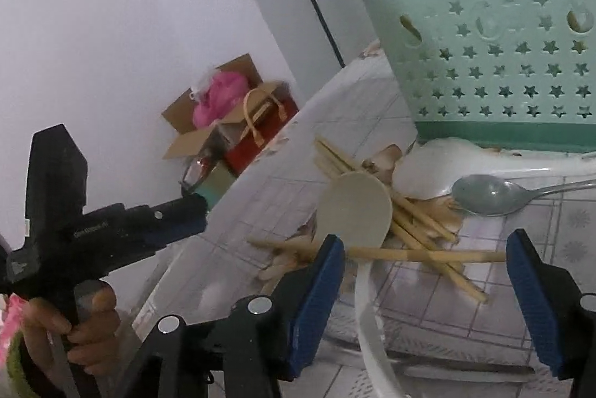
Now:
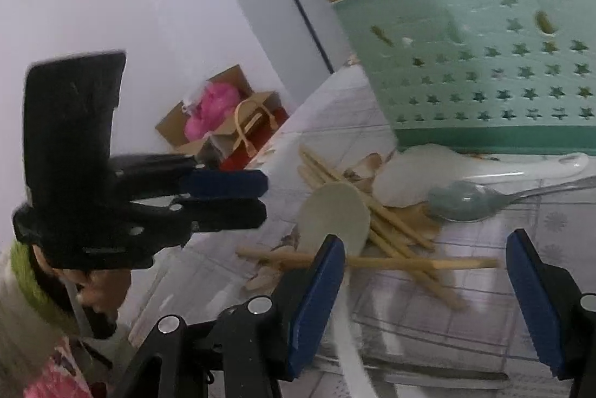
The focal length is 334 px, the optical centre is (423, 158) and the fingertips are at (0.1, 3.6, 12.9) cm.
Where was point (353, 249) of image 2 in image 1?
[374, 240]
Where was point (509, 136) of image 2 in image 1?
[532, 132]
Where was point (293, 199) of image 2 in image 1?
[309, 188]
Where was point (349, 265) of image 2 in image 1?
[369, 258]
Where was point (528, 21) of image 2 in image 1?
[559, 19]
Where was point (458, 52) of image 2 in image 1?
[487, 46]
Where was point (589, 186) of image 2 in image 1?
out of view
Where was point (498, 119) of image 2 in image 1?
[522, 115]
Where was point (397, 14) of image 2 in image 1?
[427, 6]
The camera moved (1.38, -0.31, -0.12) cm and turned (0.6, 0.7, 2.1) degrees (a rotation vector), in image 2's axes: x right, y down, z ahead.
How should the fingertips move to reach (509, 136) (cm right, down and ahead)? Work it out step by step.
Match in image 1: (532, 132)
Lens distortion: too large to triangulate
Depth by eye ~ 23.8 cm
Right of the camera ~ 6.3 cm
Down from the camera ~ -1.6 cm
From the fingertips = (right, down, depth) - fingertips = (6.3, -1.6, 23.8) - (0.1, 3.6, 12.9) = (6.2, -5.2, 10.9) cm
Would closing now pinch that exact spot? no
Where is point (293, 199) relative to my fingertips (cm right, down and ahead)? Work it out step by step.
Match in image 1: (309, 188)
Lens distortion: too large to triangulate
Depth by eye ~ 29.8 cm
Right of the camera ~ -12.3 cm
Down from the camera ~ 3.9 cm
From the fingertips = (right, down, depth) - fingertips = (-12.3, 3.9, 29.8) - (0.1, 3.6, 12.9) = (-12.4, 0.3, 16.9) cm
Would closing now pinch that exact spot? no
